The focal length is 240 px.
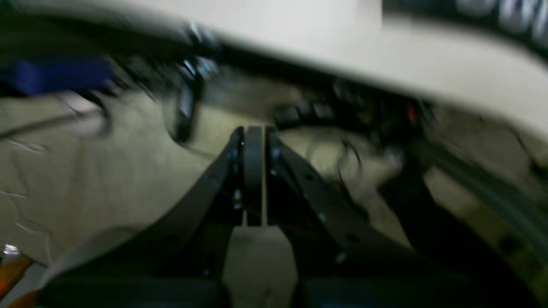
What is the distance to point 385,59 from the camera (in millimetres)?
170

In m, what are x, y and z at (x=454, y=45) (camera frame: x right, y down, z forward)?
(0.125, -0.075, 0.162)

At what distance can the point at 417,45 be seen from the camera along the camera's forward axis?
16.3 centimetres

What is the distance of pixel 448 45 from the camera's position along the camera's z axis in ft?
0.530

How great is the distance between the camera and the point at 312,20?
0.163m

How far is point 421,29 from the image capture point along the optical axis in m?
0.159

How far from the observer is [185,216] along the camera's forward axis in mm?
62

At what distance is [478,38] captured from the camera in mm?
158

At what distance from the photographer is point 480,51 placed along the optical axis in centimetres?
16.1

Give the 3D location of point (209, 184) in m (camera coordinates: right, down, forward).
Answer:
(-0.021, 0.010, 0.075)

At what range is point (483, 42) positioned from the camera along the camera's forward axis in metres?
0.159

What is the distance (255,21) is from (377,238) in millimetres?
163

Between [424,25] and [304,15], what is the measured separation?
8.2cm

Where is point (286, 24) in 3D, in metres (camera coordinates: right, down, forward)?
(0.008, -0.092, 0.166)
